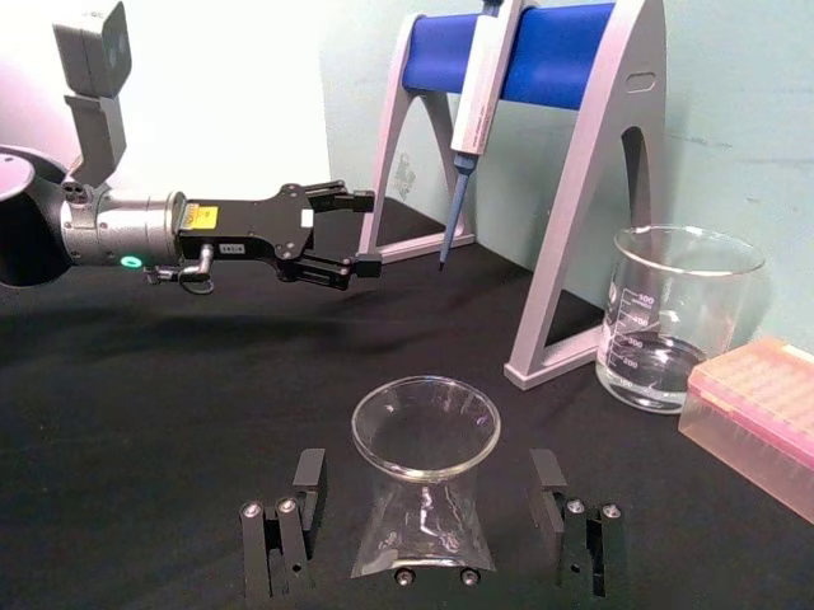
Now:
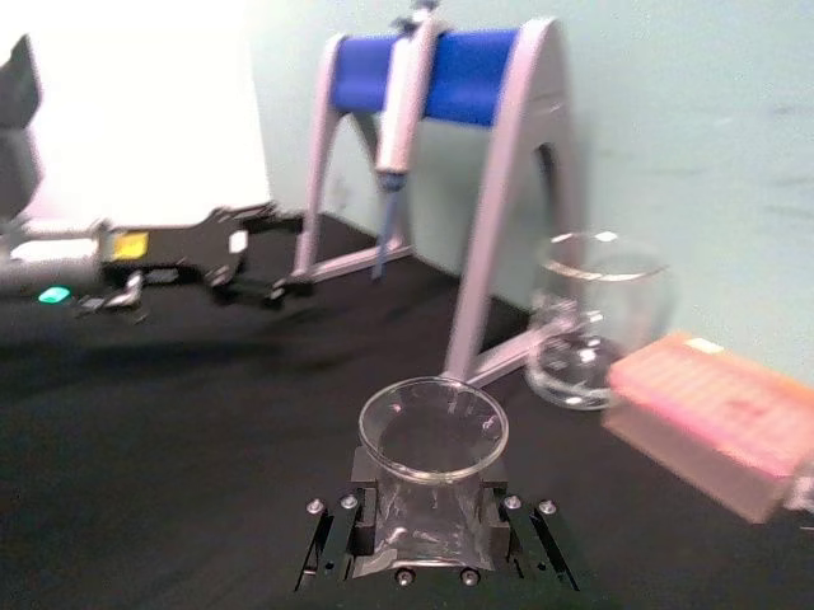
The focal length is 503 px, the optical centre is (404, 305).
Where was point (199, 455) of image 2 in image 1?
[258, 428]
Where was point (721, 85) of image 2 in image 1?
out of view
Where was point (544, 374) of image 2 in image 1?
[615, 372]
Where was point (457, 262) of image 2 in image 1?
[523, 252]
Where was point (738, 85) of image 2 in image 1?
out of view
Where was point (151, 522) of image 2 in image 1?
[212, 490]
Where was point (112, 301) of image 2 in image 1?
[184, 271]
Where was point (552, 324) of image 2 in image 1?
[625, 321]
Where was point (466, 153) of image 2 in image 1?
[539, 139]
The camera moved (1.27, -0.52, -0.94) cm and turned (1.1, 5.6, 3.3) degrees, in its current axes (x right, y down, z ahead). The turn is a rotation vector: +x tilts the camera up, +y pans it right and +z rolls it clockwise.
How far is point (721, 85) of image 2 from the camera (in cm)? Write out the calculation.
Match in image 1: out of view, so can't triangulate
Depth by eye ~ 33.1 cm
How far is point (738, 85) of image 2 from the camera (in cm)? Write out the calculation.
Match in image 1: out of view, so can't triangulate
Depth by eye ~ 32.3 cm
